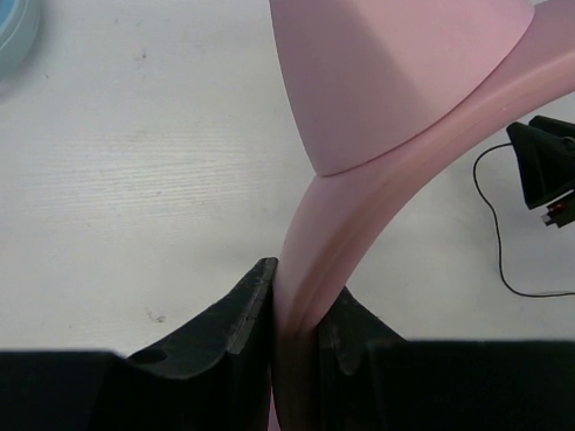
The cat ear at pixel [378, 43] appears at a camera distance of 8.2 centimeters.
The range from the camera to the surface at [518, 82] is 7.4 centimeters.
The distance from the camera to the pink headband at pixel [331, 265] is 9.5 centimeters.
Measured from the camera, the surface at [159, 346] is 8.1 centimeters away.
